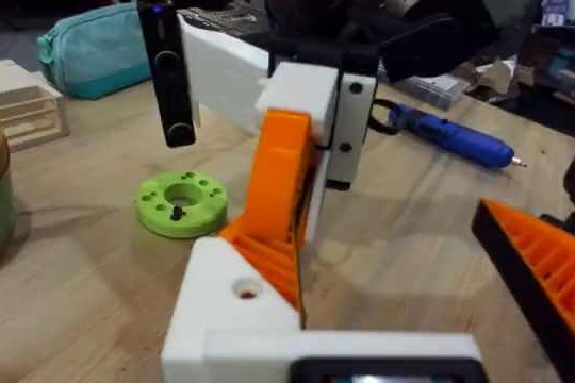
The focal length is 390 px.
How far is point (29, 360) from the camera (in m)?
0.259
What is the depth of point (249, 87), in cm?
26.6
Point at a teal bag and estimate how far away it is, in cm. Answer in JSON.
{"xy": [92, 48], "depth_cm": 51.8}
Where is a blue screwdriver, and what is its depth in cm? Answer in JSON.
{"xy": [475, 145], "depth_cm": 60.0}
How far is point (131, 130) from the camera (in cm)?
49.7
